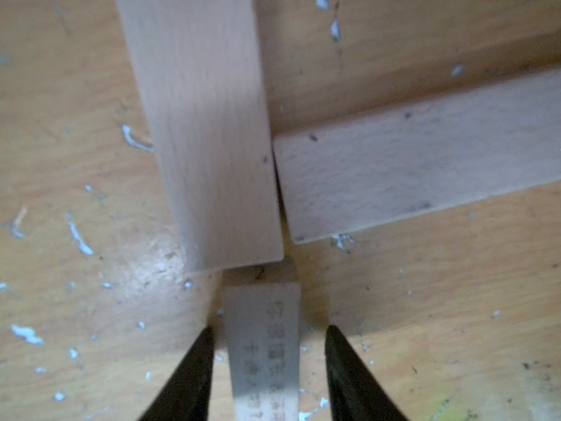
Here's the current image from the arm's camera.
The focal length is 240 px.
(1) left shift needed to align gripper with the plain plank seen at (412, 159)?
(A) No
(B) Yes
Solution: (A) No
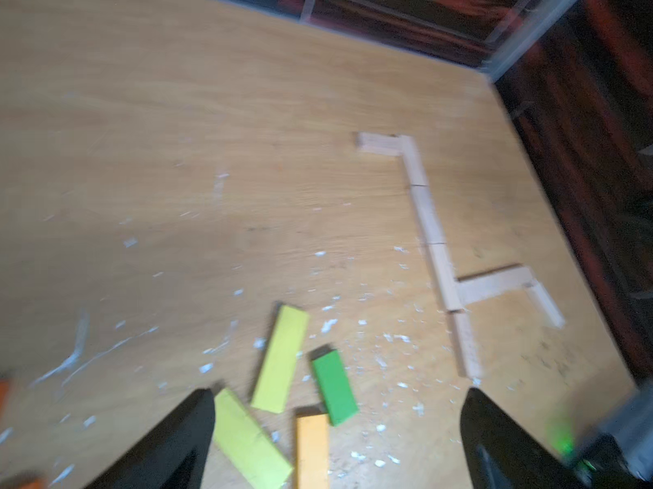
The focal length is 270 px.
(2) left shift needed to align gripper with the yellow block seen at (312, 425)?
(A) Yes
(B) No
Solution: (A) Yes
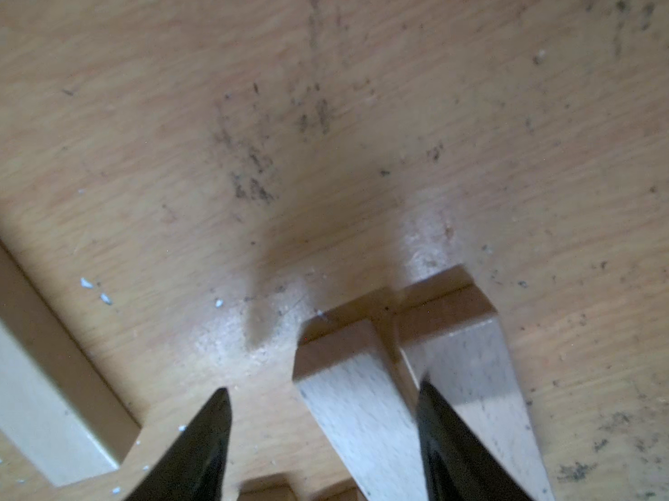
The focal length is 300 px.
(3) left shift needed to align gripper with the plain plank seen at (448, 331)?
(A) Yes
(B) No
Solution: (B) No
